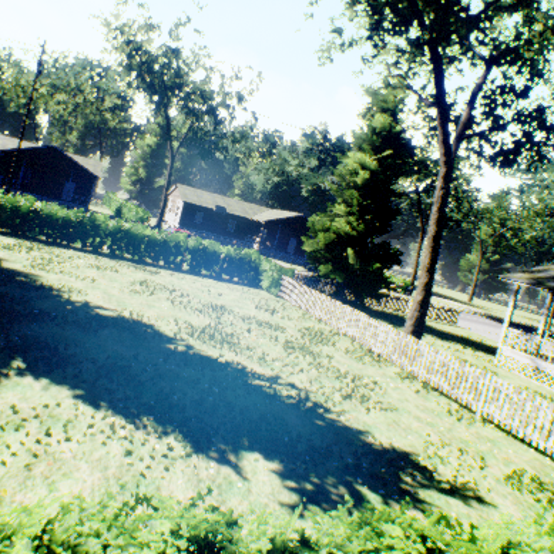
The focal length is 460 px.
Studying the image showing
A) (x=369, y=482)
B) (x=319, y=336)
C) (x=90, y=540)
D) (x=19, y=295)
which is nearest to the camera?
(x=90, y=540)

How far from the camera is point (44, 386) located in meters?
8.53

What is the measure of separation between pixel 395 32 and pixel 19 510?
22347 millimetres

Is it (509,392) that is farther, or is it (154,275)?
(154,275)

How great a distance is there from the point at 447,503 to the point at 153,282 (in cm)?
1555

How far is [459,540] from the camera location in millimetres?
4575

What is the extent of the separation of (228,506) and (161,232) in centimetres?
2212

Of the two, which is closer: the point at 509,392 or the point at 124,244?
the point at 509,392

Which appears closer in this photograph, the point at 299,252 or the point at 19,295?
the point at 19,295

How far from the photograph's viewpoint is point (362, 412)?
501 inches

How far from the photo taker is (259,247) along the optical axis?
61099 mm

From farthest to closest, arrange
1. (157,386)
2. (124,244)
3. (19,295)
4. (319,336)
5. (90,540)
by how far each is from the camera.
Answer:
(124,244) → (319,336) → (19,295) → (157,386) → (90,540)

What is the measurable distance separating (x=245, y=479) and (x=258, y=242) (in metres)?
53.8

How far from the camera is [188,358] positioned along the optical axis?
12643 millimetres

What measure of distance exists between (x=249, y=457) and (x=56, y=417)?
344 centimetres

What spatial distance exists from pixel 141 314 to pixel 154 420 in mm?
7450

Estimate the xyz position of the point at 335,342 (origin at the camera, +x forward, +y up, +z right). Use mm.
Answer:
(20100, -2607, 2281)

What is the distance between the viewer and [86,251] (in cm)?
2509

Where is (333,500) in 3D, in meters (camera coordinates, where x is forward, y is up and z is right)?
(8.12, -3.56, 0.84)

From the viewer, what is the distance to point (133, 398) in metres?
9.28

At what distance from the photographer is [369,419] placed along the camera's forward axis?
12361 mm

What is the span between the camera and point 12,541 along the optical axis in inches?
116

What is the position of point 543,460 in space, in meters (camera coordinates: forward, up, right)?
(13.38, -4.54, 6.62)
